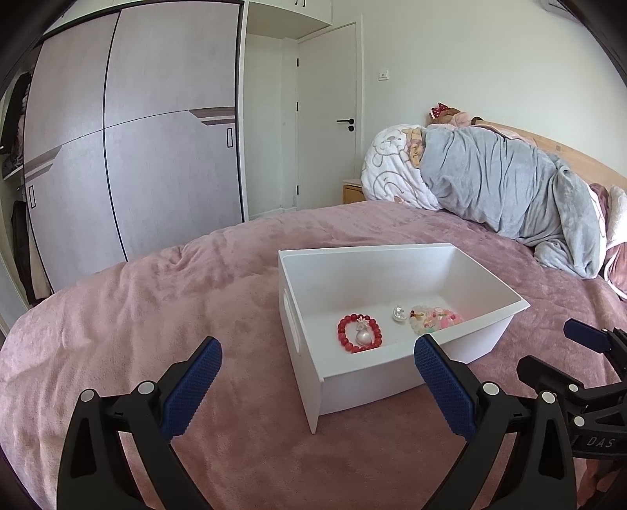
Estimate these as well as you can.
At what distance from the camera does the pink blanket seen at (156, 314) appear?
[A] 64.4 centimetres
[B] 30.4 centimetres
B
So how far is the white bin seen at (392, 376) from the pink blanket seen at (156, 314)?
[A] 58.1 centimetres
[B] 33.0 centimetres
B
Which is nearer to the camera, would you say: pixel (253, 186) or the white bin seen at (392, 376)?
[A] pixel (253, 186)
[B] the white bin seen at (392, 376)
B
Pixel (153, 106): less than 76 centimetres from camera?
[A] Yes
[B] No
B
